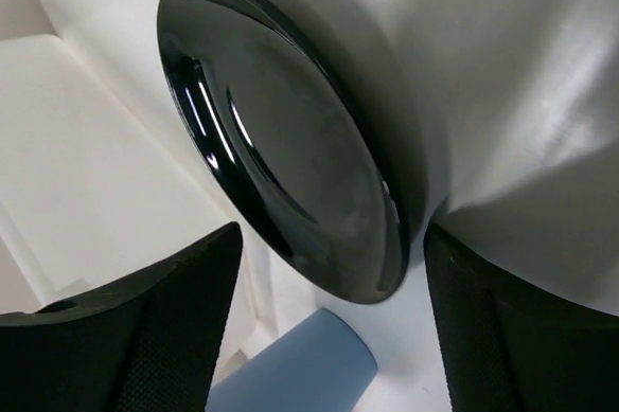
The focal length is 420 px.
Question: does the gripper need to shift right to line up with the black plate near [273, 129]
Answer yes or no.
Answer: no

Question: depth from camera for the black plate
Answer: about 17.5 centimeters

